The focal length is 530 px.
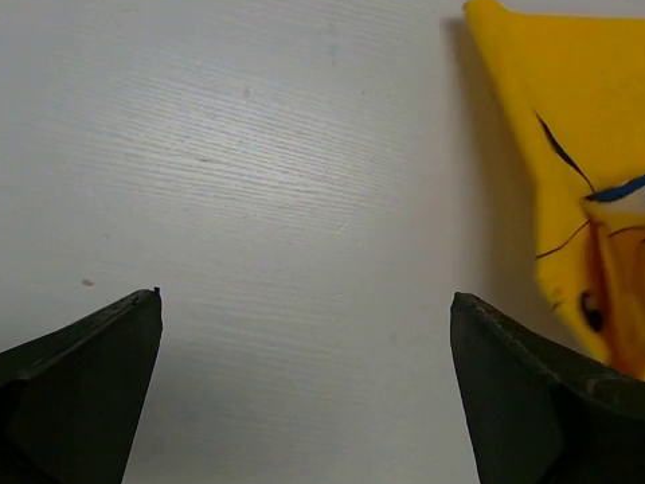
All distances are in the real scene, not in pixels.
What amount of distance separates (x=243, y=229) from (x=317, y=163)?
66 millimetres

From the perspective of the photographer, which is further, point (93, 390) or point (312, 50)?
point (312, 50)

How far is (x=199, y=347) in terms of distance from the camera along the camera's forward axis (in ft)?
1.085

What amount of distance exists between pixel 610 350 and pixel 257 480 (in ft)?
0.782

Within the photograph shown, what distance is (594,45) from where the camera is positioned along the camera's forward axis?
0.408 m

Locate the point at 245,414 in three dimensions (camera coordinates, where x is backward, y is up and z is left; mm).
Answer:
(-338, -111, 50)

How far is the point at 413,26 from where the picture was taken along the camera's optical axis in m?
0.369

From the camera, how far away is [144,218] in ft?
1.056

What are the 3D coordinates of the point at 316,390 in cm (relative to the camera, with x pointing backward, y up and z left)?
(-35.1, -9.9, 0.4)

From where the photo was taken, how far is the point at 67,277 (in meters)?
0.310

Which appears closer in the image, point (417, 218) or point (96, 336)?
point (96, 336)

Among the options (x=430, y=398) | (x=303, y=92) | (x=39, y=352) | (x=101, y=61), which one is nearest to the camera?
(x=39, y=352)

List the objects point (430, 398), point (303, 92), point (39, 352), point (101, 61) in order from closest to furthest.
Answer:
point (39, 352)
point (101, 61)
point (303, 92)
point (430, 398)

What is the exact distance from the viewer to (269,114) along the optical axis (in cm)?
34.2

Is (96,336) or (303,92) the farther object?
(303,92)

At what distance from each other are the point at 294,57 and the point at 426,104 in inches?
3.85

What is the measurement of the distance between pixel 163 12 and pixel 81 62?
0.058 metres

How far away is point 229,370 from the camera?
336mm

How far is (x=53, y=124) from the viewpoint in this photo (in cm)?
30.8

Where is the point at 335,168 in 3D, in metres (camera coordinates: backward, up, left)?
(-0.354, 0.049, -0.009)

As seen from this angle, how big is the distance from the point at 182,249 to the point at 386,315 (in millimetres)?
144

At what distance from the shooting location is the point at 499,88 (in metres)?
0.378

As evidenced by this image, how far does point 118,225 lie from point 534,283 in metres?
0.296
